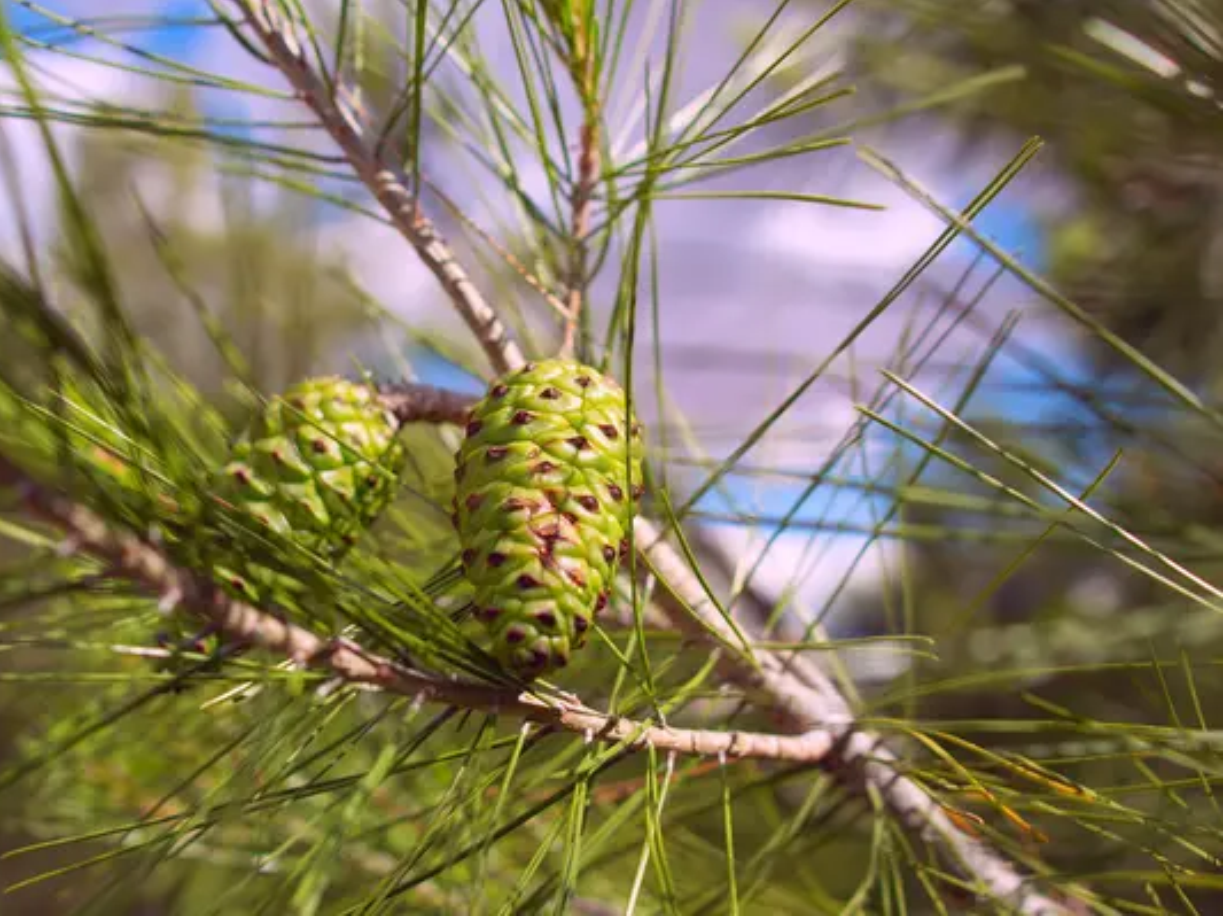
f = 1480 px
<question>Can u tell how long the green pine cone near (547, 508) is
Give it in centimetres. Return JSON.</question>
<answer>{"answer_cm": 6.6}</answer>
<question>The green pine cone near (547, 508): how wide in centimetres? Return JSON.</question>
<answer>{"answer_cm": 3.6}</answer>
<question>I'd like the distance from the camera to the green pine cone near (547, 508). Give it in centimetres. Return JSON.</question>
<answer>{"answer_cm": 30.4}</answer>
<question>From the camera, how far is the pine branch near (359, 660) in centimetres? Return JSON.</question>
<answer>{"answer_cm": 28.7}</answer>
